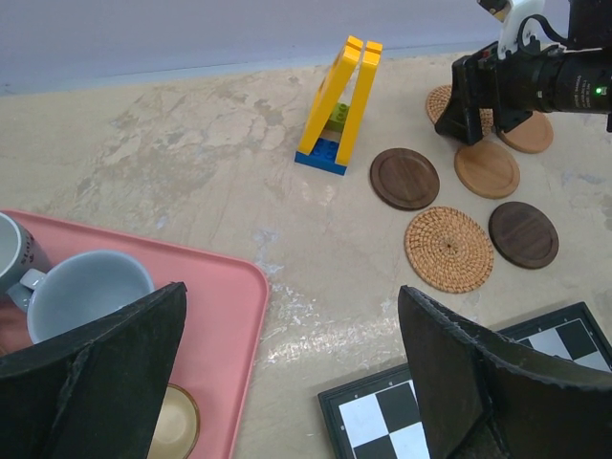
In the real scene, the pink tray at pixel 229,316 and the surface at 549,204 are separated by 0.430 metres, point to point.
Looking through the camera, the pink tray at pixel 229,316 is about 0.373 metres away.
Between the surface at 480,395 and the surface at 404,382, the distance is 0.299 metres.
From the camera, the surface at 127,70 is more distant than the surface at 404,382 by 0.138 metres.
